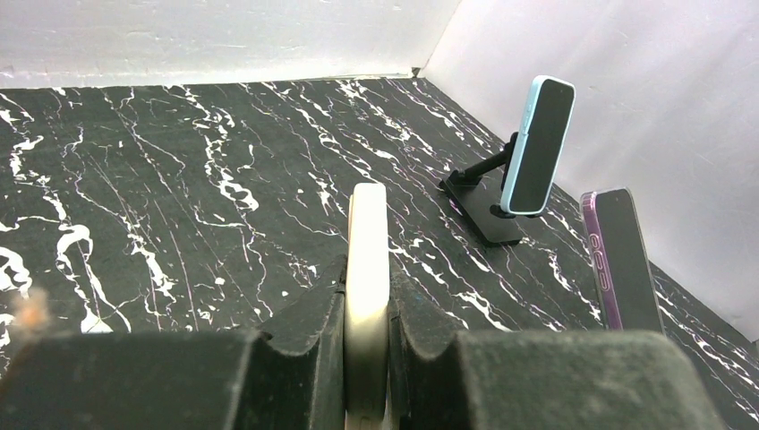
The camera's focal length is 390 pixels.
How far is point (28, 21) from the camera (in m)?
0.328
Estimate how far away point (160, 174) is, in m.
0.334
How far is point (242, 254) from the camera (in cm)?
31.1
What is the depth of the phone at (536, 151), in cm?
41.8
